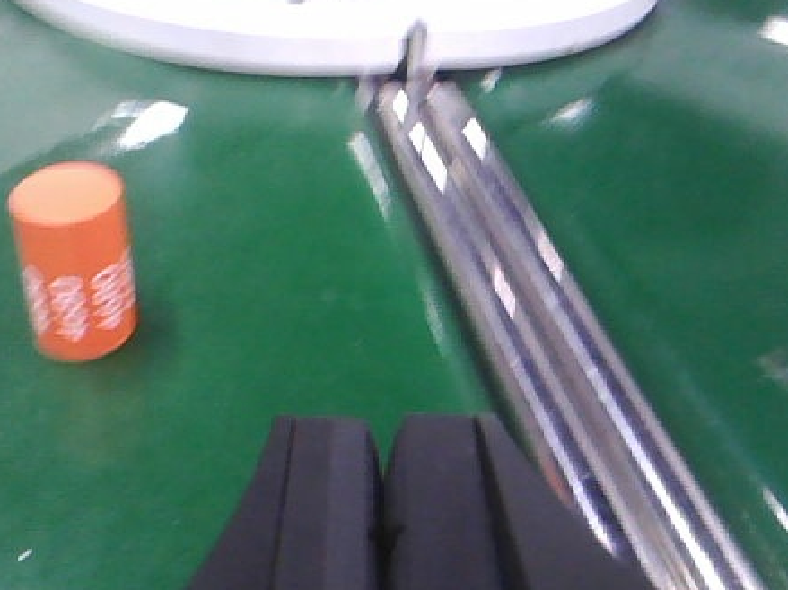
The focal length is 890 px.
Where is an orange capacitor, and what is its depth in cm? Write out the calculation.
Location: (67, 210)
Endpoints: (62, 164), (85, 360)
Apparent size = √((85 − 62)² + (360 − 164)²) = 197 px
Actual size ≈ 9.0 cm
Distance from the camera = focal length × actual size ÷ apparent size = 890 × 9.0 ÷ 197 = 40.7 cm
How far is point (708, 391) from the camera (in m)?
0.427
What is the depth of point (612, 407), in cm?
41.5
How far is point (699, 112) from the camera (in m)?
0.657
